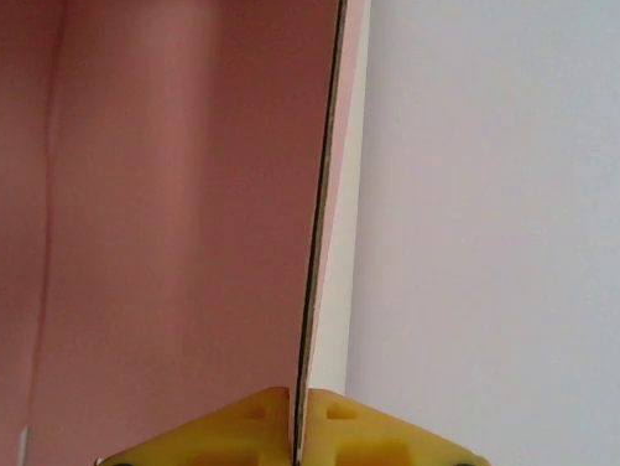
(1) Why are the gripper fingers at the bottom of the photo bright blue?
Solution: The gripper fingers aren't blue; they are yellow.
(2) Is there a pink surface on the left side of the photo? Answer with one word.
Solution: Yes
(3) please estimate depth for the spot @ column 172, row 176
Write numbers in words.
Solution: one hundred fourteen millimetres
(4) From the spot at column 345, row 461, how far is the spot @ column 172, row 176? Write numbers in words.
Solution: seventy-four millimetres
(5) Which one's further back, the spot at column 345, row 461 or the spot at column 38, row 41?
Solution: the spot at column 38, row 41
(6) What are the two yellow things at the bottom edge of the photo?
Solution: They are the fingers of the gripper.
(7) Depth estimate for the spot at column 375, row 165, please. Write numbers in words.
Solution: four hundred eighty-four millimetres
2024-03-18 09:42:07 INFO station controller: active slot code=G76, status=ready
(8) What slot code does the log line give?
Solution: G76
